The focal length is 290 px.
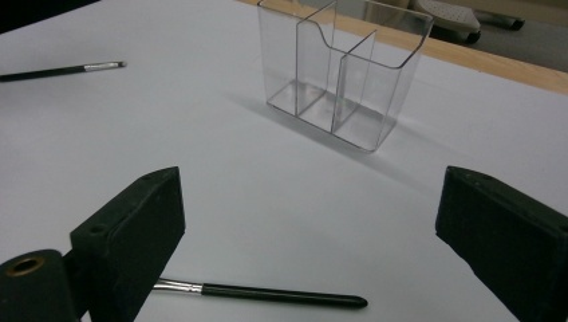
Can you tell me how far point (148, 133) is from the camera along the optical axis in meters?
0.284

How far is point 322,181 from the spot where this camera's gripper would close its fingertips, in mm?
131

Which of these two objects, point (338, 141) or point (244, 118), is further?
point (244, 118)

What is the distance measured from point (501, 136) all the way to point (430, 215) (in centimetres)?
12.6

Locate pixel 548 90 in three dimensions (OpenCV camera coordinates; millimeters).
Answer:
(315, -83, 344)

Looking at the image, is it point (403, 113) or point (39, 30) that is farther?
point (39, 30)

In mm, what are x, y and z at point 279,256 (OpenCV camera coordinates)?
(-3, 66, 199)

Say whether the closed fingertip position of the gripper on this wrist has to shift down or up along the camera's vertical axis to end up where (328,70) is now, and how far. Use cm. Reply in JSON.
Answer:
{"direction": "up", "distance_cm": 7.8}

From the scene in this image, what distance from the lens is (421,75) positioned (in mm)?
339

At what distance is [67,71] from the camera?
36.1cm

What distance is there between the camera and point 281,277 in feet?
0.622

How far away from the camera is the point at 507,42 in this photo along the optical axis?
1.592 metres

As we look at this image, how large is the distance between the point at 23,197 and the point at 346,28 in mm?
310

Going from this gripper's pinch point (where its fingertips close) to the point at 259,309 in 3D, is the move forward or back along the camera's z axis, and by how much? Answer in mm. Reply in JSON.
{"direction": "forward", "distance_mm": 65}

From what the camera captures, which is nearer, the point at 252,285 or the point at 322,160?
the point at 252,285

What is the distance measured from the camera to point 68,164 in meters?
0.260

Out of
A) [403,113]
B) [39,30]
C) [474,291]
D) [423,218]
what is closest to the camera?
[474,291]

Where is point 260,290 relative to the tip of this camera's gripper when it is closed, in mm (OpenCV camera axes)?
(-23, 75, 71)

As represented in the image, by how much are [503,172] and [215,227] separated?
0.240m

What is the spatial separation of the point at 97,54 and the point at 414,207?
43.3 cm

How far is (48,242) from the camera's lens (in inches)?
8.24

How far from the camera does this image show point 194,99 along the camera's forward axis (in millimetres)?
319

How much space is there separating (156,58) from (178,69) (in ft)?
0.150

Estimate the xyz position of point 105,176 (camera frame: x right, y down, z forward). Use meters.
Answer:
(-0.153, 0.014, 0.250)

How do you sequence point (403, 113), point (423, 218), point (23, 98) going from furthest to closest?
point (23, 98) → point (403, 113) → point (423, 218)

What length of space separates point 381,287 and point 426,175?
0.107 metres

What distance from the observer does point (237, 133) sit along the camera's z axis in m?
0.281
